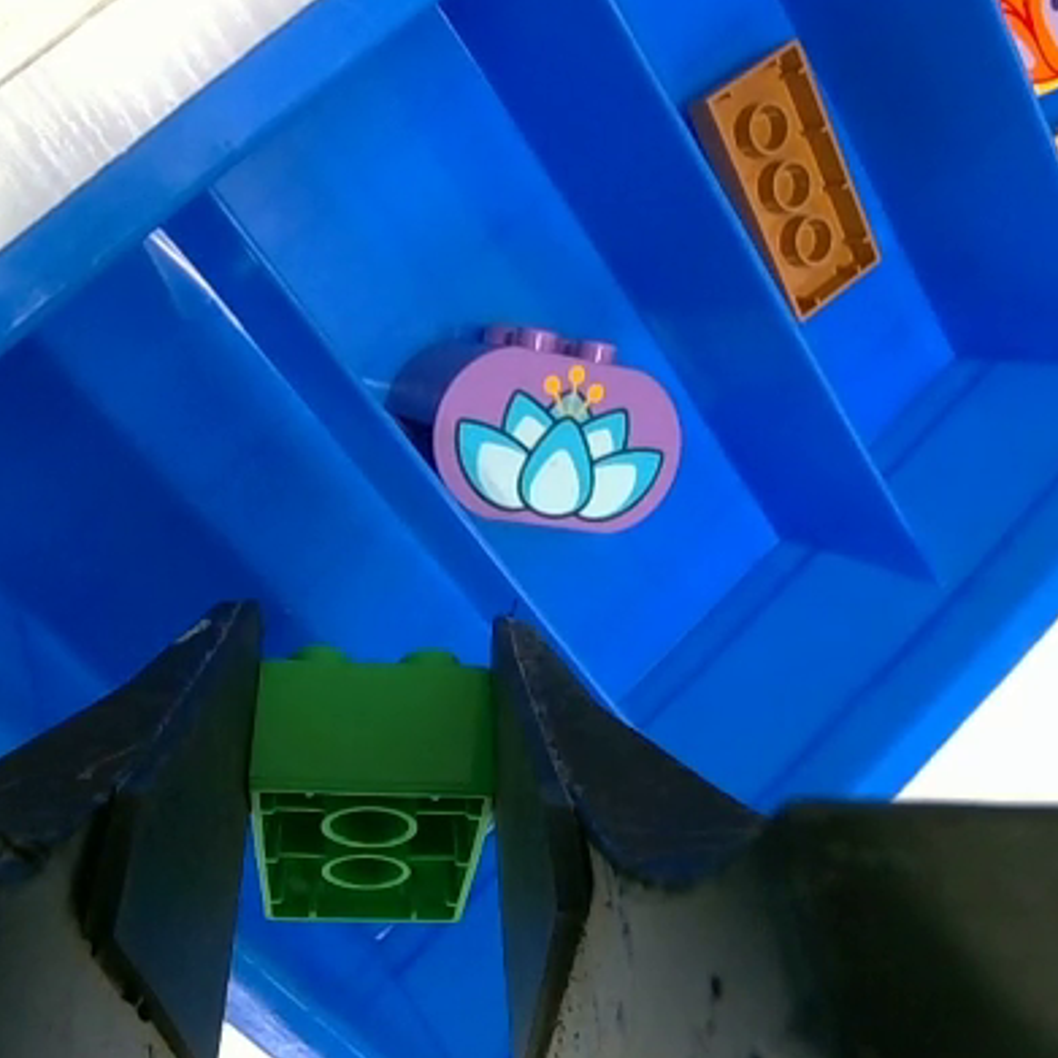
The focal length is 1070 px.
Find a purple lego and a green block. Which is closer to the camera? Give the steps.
Purple lego: pixel (553, 437), depth ~ 23.8 cm
Green block: pixel (372, 767), depth ~ 13.4 cm
Compare the depths: 13.4 < 23.8
Closer to the camera: green block
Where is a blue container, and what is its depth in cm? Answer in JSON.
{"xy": [142, 431], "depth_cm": 23.6}
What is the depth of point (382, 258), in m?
0.250
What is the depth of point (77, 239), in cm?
14.7
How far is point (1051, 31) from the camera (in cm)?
27.3
